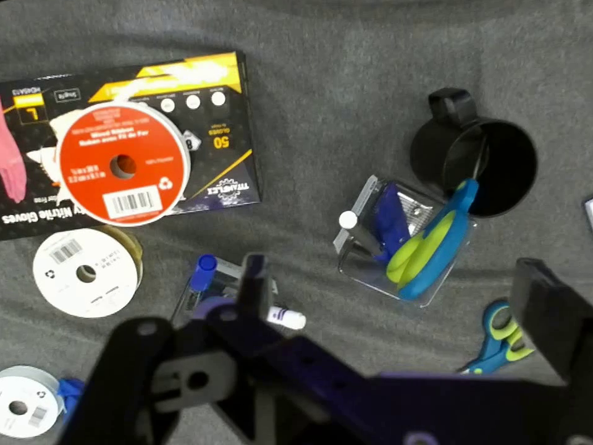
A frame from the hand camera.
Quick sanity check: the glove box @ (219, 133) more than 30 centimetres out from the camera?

Yes.

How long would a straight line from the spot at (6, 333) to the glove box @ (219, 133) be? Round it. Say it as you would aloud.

Thirty-three centimetres.

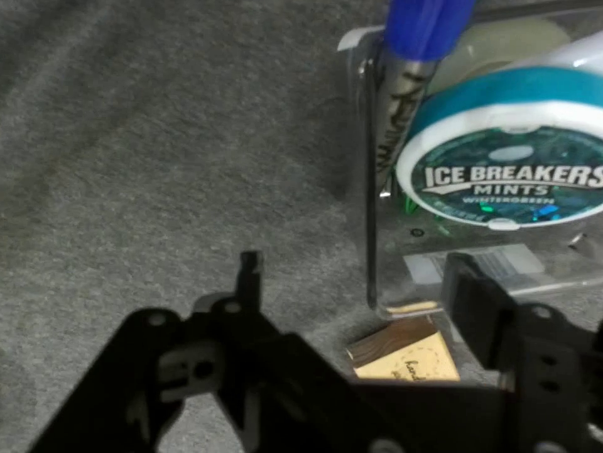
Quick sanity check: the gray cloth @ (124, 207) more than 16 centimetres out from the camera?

Yes.

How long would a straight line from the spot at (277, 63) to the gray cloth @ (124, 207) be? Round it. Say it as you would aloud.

Ten centimetres.

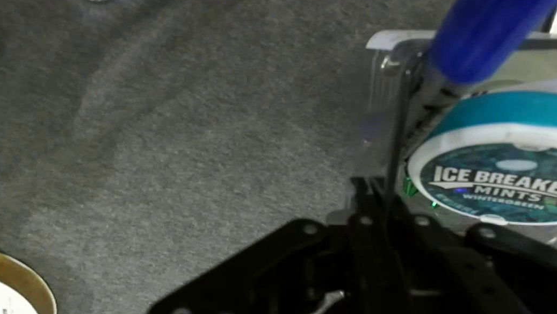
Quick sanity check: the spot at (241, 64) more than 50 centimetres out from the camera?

No.

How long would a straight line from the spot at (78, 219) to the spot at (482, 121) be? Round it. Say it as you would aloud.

Twenty-six centimetres.

